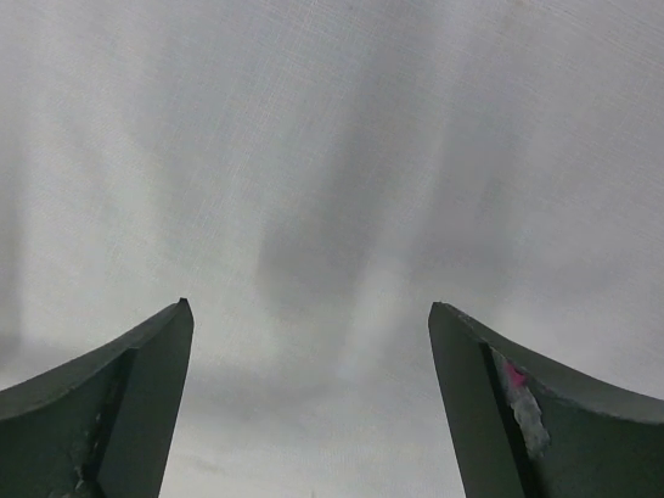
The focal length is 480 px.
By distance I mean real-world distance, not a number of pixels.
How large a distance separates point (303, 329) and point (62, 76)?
0.132 meters

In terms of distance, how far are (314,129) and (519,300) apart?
97 millimetres

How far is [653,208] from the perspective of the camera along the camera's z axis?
6.43 inches

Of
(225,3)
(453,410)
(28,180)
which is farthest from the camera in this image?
(28,180)

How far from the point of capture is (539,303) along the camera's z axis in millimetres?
175

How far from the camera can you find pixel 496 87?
0.159 metres

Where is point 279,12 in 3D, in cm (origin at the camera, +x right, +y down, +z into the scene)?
(-1.8, -8.0, 16.0)

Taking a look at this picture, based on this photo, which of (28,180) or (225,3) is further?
(28,180)

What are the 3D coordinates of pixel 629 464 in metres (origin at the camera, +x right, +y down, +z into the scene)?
(0.036, 0.026, 0.058)

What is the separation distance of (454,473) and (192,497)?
11.7 centimetres

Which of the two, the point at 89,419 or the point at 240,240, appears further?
the point at 240,240

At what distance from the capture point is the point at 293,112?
168 mm

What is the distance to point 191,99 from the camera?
0.559ft

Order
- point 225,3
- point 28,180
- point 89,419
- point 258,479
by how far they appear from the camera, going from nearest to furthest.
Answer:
point 89,419, point 225,3, point 28,180, point 258,479

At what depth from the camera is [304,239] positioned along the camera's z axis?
17.8 cm

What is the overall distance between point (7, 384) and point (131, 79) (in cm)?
14.9

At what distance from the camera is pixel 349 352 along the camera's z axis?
0.616ft

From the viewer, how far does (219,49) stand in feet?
0.542

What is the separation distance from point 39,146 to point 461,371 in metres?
0.174

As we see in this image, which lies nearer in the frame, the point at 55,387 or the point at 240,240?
the point at 55,387

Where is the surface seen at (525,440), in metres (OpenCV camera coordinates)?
(0.035, 0.034, 0.086)

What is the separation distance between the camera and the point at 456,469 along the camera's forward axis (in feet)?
0.642

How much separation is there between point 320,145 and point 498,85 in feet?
0.205
